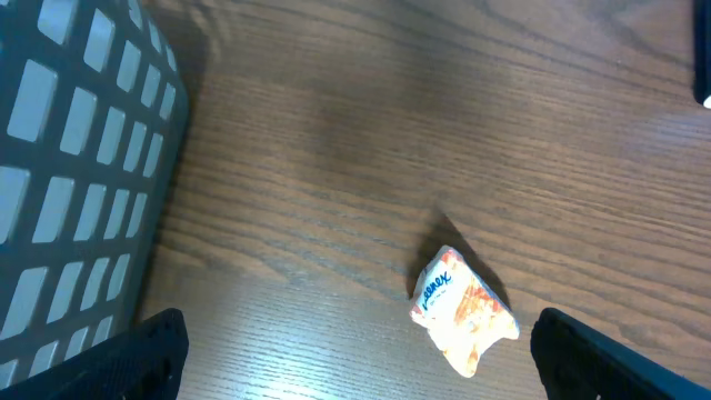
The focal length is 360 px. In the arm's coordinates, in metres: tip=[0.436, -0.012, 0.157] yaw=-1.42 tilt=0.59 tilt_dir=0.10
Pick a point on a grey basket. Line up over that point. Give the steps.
Grey basket: at (94, 98)
Where the gripper would land: (348, 278)
Offset right in the image ≈ -0.108 m
Offset up in the image ≈ 0.082 m
Image right, in the arm's axes = (cos(yaw), sin(yaw)) = (cos(-1.42), sin(-1.42)) = (0.150, -0.989)
Image up, in the arm's axes = (-sin(yaw), cos(yaw)) = (0.989, 0.150)
Move = offset right × image right + offset up × image up = -0.108 × (0.150, -0.989) + 0.082 × (0.989, 0.150) = (0.065, 0.119) m
Target = tip + move = (0.436, -0.012) + (0.065, 0.119) = (0.501, 0.107) m
Length of the move = √(0.065² + 0.119²) = 0.136 m
Already lined up (within 0.02 m)? 0.136 ≥ 0.02, so no
